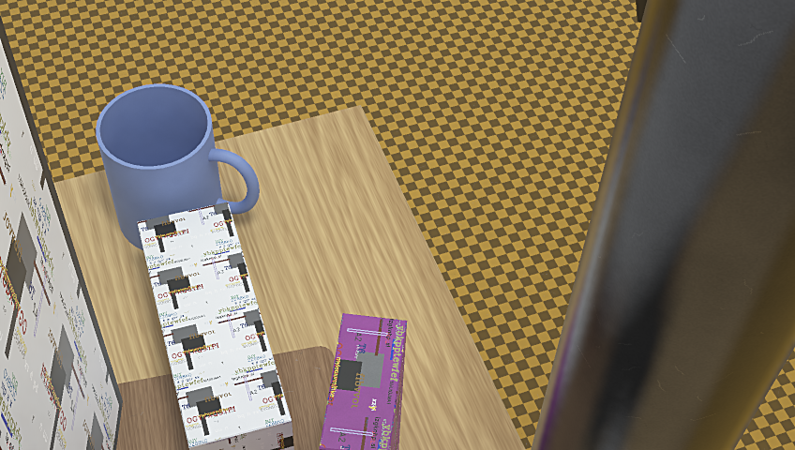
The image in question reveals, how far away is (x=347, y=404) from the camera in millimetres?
685

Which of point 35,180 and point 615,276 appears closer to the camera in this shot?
point 615,276

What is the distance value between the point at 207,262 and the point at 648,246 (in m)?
0.586

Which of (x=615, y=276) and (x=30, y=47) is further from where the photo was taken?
(x=30, y=47)

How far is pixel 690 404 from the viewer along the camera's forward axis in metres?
0.378

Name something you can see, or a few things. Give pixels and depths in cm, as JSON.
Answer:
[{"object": "box", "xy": [215, 333], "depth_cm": 83.7}]

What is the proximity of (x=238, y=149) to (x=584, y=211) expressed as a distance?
1.237m

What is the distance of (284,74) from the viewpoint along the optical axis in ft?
7.733

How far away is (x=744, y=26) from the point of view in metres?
0.253

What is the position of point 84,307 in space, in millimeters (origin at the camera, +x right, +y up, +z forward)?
(-164, -43, 625)

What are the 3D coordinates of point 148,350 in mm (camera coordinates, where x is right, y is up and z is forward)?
(-189, -95, 907)

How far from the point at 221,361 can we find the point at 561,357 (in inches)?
17.20

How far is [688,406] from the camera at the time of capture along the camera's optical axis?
379 millimetres

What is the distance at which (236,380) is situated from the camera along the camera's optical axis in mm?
815

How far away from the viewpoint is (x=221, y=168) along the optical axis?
1017mm

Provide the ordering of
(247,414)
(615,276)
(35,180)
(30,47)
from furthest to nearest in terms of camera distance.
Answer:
(30,47) > (247,414) > (35,180) > (615,276)

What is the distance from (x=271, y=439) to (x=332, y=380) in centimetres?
13.7

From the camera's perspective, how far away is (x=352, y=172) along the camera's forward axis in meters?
1.019
